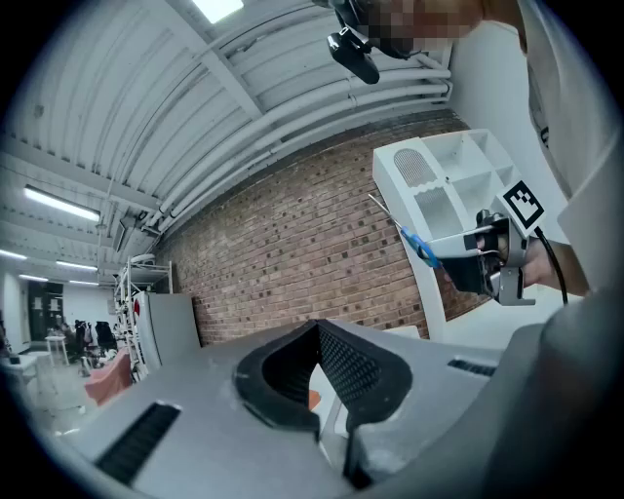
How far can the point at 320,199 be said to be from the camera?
1.126 m

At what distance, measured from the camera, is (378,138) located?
3.485 ft

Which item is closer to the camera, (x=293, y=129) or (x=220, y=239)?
(x=293, y=129)

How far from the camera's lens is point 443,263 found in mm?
173

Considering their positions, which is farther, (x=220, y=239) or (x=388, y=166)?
(x=220, y=239)

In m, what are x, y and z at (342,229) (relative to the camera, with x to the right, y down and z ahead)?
(0.207, -0.134, 1.034)

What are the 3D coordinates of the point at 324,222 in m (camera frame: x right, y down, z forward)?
(0.079, -0.191, 1.084)

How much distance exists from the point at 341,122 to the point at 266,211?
105.1 centimetres

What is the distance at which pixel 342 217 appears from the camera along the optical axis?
3.436 ft

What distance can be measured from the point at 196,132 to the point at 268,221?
1242mm

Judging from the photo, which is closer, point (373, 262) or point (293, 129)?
point (373, 262)

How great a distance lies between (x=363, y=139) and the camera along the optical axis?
1.105 meters

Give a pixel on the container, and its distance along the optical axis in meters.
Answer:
[444, 185], 0.578 meters

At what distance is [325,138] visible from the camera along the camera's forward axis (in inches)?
48.20

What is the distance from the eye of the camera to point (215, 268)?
136.9 cm

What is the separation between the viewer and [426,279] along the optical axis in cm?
63.3

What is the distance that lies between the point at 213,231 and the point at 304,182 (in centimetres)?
115.8

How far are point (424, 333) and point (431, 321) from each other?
17.8 cm
